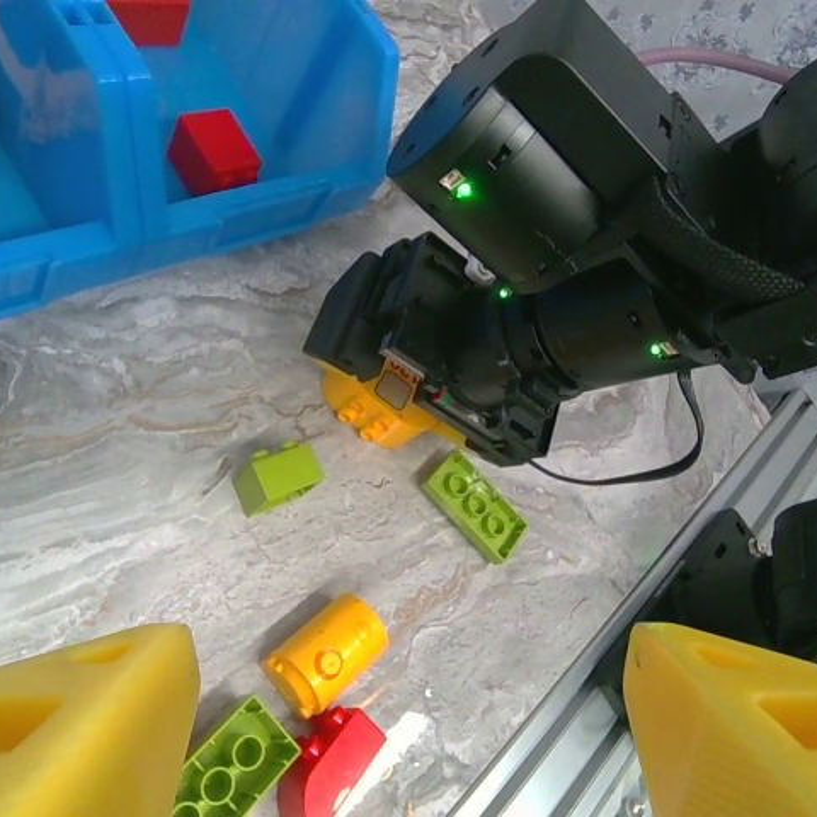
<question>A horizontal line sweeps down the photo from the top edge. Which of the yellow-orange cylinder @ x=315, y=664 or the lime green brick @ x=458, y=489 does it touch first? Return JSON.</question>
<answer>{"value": "the lime green brick"}</answer>
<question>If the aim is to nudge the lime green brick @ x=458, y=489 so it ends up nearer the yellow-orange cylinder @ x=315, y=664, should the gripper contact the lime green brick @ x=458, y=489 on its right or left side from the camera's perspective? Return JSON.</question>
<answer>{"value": "right"}</answer>
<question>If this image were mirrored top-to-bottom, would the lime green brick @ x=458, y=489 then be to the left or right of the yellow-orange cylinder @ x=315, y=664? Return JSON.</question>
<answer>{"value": "right"}</answer>
